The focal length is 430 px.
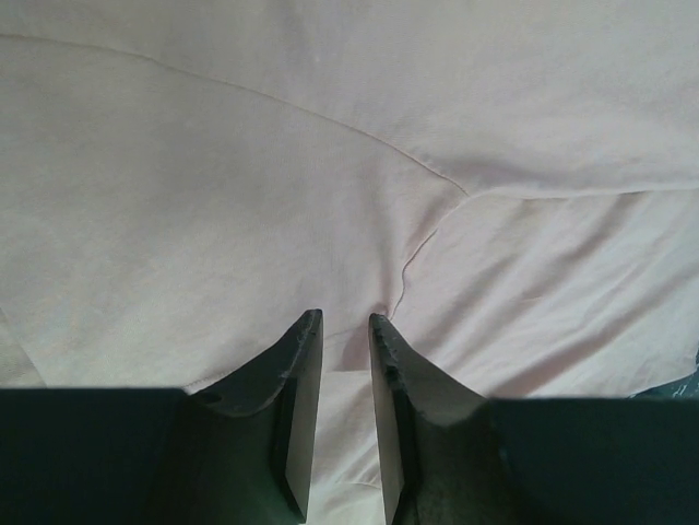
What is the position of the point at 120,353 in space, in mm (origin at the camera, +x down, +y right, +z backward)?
(39, -102, -187)

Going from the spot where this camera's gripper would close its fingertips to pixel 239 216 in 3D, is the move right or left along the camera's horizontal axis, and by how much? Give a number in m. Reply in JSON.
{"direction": "left", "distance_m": 0.046}

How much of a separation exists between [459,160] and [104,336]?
0.614 feet

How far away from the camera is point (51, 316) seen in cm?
16.8

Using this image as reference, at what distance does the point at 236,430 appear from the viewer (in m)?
0.05

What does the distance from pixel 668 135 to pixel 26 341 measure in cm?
37.5

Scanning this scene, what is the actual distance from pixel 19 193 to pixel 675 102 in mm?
355

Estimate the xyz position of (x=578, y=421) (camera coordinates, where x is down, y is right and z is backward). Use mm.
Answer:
(12, 18, -33)

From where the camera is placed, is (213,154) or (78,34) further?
(213,154)

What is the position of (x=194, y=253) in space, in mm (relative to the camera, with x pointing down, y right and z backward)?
(-6, -67, -182)

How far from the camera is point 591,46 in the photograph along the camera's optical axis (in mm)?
226

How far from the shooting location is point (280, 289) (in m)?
0.21

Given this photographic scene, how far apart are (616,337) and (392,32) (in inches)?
13.15

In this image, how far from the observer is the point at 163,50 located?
0.480 feet

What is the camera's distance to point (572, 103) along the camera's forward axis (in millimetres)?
237

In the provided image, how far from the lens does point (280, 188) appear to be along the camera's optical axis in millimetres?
186

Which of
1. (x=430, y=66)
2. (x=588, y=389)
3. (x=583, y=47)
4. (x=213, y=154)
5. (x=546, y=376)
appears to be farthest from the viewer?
(x=588, y=389)

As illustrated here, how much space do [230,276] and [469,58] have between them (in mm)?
150

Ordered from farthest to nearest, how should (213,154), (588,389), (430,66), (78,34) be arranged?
(588,389) > (430,66) > (213,154) > (78,34)

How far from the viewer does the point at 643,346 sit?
415mm

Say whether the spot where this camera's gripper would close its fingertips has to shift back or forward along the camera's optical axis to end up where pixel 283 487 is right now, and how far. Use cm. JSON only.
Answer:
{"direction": "back", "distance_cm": 6.9}

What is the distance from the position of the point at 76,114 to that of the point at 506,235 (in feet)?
0.72

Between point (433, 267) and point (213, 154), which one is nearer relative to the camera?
point (213, 154)

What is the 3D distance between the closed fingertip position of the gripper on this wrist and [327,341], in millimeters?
88

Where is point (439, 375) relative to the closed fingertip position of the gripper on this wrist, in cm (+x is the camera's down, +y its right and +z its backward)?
(0.4, 2.1, 5.9)

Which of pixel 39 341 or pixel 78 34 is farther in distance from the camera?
pixel 39 341

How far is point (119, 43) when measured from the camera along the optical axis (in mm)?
140
